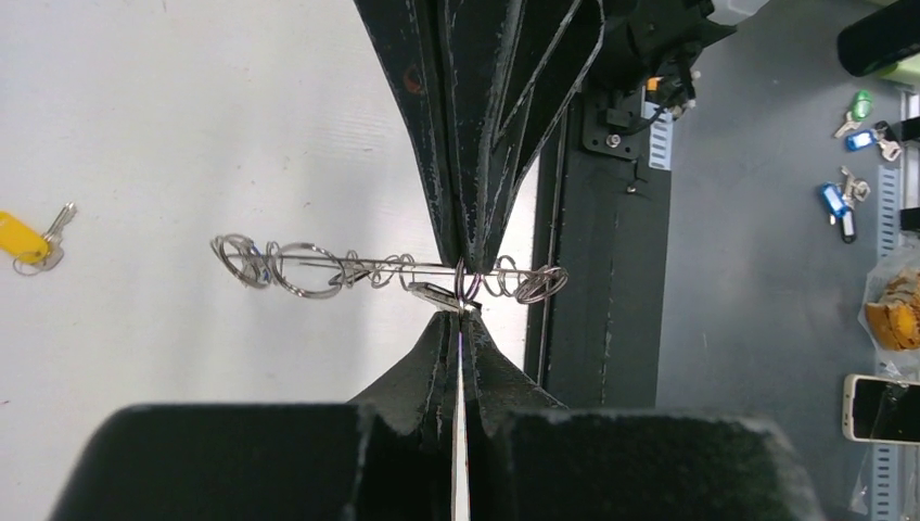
| distance from fingertips to the yellow key (meters) | 0.38 |
